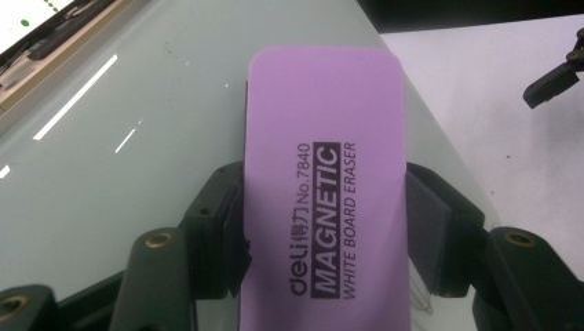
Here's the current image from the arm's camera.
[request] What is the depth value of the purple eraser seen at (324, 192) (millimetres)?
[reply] 81 mm
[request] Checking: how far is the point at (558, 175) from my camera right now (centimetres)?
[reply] 27.8 cm
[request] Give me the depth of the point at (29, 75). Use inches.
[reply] 35.9 in
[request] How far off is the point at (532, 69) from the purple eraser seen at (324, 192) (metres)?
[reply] 0.414 m
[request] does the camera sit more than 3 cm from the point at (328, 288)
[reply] yes
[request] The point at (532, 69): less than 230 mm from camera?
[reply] no
